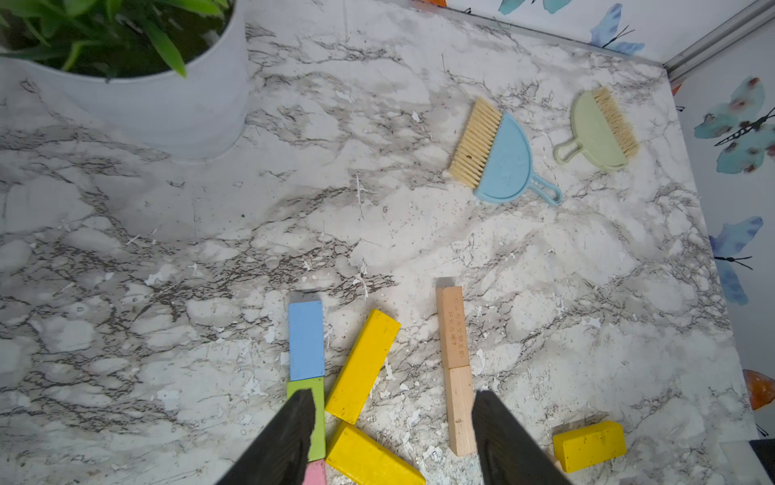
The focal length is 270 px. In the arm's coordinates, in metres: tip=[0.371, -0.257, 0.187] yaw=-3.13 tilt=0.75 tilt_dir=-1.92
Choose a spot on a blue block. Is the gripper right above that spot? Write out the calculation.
Blue block: pixel (306, 340)
Going straight down, the gripper lands at: (334, 346)
Error right in the picture ≈ -0.025 m
Error up in the picture ≈ 0.007 m
Picture right, in the arm's axes = (cos(yaw), sin(yaw)) = (cos(-3.13), sin(-3.13)) = (-1.000, -0.012)
Picture up, in the arm's axes = (-sin(yaw), cos(yaw)) = (0.012, -1.000)
Move = error right × picture right + error up × picture up = -0.025 × (-1.000, -0.012) + 0.007 × (0.012, -1.000) = (0.025, -0.007) m
New position = tip + move = (0.371, -0.257) + (0.025, -0.007) = (0.396, -0.264) m
Distance to move = √(0.025² + (-0.007)²) = 0.026 m
Lined up (within 0.02 m)? 0.026 ≥ 0.02, so no
